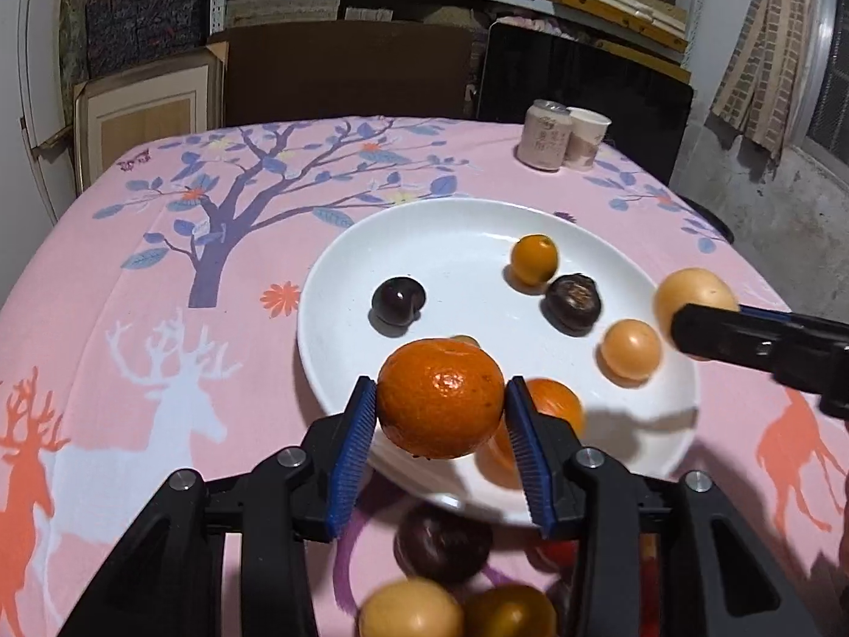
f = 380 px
**If the pale orange fruit at pixel (632, 351) gets towed away from the middle of the image, which side goes last, left or right?**
left

**If this camera image were flipped horizontally once, which side of the pale orange fruit at pixel (632, 351) would the orange mandarin at pixel (442, 396) be on: right or left?**
right

